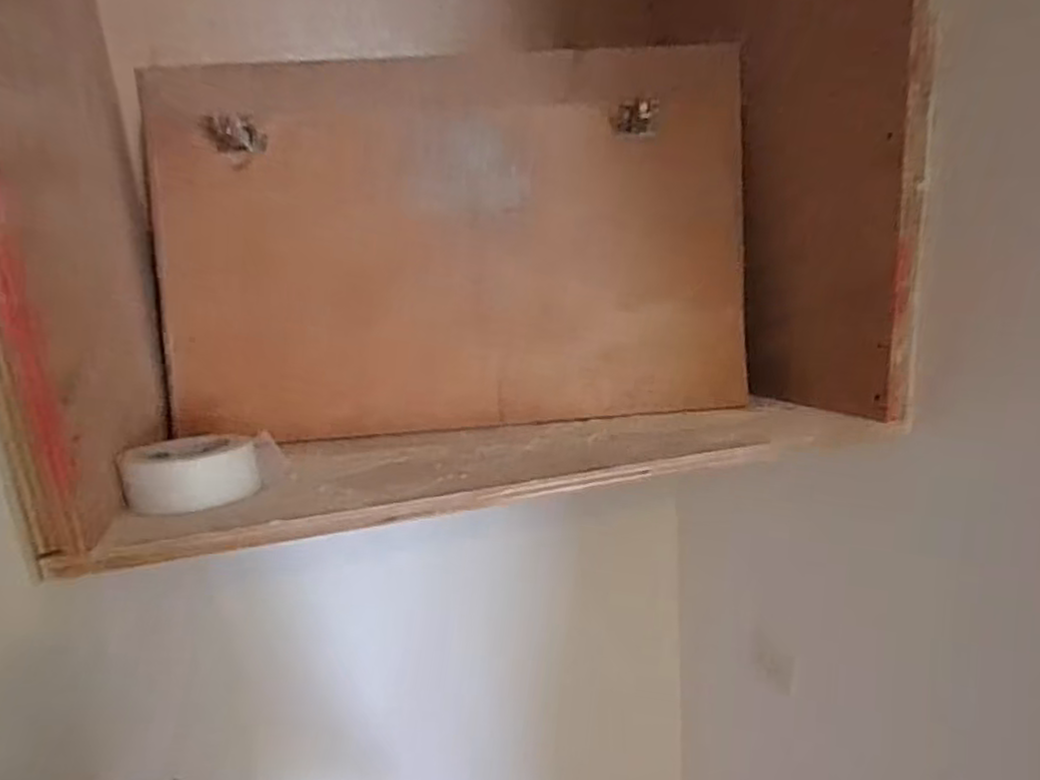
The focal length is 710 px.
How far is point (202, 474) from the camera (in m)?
0.649
